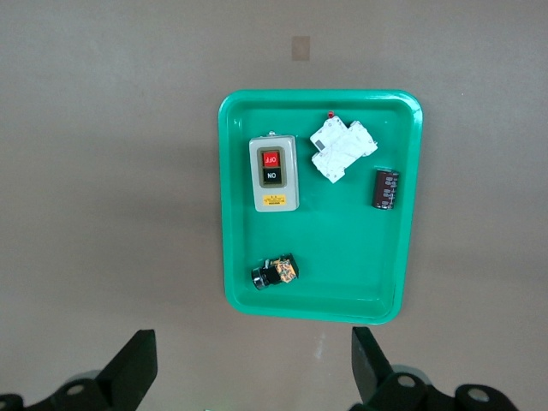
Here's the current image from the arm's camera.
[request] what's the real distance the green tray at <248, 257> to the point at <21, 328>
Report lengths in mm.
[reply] 488 mm
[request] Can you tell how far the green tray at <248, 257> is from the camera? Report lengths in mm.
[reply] 521 mm
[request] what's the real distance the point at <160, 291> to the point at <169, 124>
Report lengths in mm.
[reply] 280 mm
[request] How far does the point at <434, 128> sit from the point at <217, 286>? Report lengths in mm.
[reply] 398 mm
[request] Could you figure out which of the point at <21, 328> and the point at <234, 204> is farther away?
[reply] the point at <21, 328>
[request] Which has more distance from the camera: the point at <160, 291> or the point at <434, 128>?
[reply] the point at <160, 291>
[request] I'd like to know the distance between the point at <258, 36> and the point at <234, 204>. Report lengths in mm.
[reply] 227 mm
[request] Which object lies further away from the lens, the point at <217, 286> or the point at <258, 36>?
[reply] the point at <217, 286>
